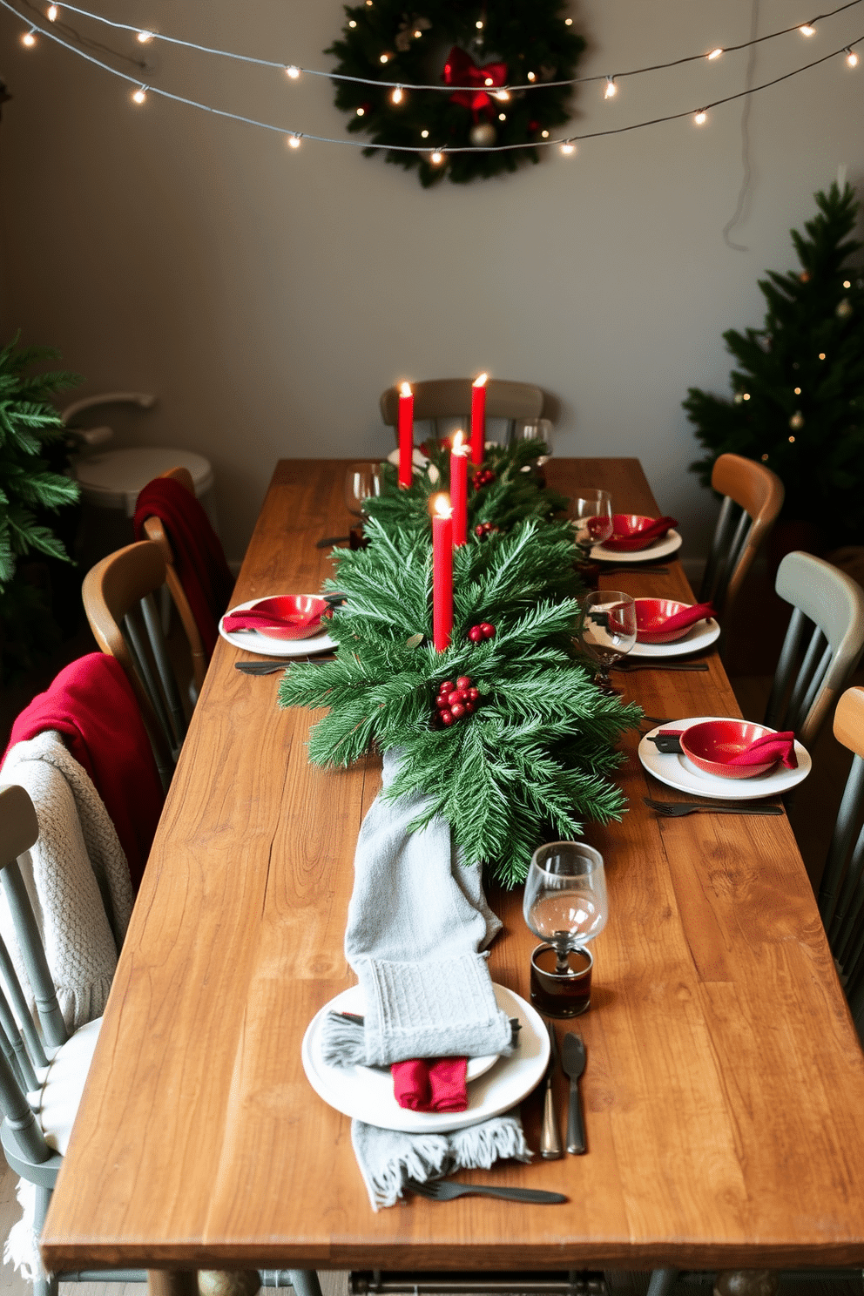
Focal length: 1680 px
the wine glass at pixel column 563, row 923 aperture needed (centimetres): 9
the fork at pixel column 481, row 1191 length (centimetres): 16
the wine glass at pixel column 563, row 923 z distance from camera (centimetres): 192
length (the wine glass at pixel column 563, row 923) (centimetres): 20
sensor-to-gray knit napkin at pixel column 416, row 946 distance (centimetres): 199
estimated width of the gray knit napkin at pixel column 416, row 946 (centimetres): 17
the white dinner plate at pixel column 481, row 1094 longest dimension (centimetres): 25
